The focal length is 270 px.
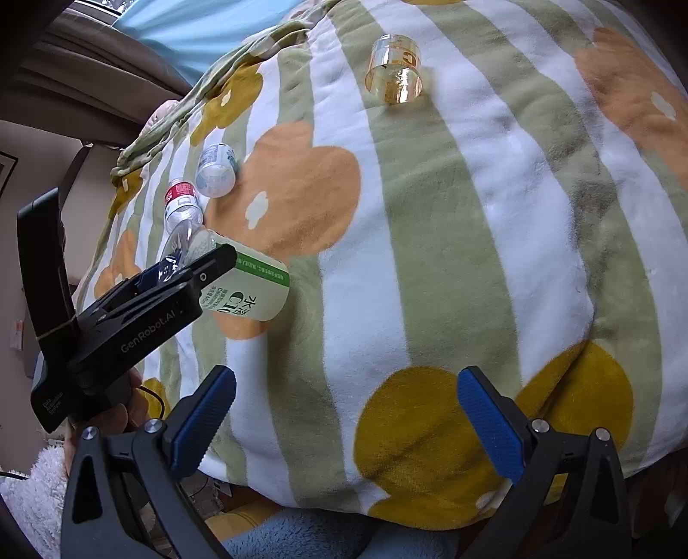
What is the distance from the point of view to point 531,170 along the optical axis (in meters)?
0.148

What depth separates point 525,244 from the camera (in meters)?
0.145

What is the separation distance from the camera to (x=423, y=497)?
155mm

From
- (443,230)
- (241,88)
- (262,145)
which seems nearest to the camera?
(443,230)

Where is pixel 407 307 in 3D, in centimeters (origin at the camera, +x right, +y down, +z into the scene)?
(4.3, 1.1, 18.0)

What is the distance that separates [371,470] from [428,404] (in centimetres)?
7.6

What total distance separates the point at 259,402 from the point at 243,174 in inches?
11.58

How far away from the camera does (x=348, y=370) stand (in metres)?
0.197

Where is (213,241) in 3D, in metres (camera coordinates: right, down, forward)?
(-0.094, -0.036, 0.170)

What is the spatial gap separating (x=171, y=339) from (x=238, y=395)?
7.17 inches

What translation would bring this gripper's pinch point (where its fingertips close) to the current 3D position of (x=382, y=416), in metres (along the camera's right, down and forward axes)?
(0.026, 0.055, 0.049)

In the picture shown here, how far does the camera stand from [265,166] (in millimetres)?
300

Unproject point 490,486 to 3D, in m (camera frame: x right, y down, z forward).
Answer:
(0.106, 0.142, 0.132)

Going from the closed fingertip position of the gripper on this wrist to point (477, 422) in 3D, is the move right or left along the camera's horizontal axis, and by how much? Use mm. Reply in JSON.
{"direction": "right", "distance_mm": 52}

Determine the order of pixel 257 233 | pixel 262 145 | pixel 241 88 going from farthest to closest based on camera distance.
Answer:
pixel 241 88 > pixel 262 145 > pixel 257 233

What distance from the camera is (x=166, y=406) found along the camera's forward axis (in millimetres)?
336

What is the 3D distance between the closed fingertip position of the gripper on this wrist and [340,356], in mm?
73

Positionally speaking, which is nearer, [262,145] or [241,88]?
[262,145]

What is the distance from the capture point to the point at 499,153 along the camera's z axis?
0.163 meters

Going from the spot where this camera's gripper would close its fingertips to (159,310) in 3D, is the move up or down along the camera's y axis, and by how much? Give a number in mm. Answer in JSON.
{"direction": "up", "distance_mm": 27}

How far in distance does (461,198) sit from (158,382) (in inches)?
19.64

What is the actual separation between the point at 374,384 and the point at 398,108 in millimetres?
257

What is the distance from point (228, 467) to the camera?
10.22 inches

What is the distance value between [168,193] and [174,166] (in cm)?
20.6

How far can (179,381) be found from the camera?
1.073ft

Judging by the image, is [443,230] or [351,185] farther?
[351,185]
